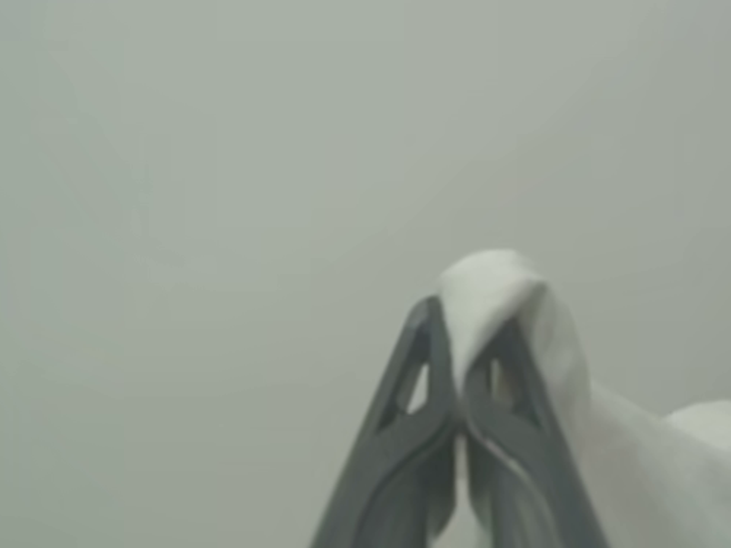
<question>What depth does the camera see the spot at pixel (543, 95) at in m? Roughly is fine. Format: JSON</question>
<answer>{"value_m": 0.49}</answer>
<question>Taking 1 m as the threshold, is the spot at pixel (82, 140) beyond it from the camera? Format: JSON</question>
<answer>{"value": false}</answer>
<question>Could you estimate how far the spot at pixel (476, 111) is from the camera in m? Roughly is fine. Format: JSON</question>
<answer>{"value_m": 0.48}</answer>
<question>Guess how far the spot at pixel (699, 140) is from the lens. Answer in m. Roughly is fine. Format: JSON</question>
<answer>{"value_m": 0.49}</answer>
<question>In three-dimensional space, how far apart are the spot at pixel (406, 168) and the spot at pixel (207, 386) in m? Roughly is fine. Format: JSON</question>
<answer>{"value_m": 0.20}</answer>
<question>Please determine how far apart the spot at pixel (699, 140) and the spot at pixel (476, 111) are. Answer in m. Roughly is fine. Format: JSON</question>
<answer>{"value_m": 0.17}</answer>
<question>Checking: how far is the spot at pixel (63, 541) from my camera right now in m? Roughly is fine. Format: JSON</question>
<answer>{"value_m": 0.49}</answer>
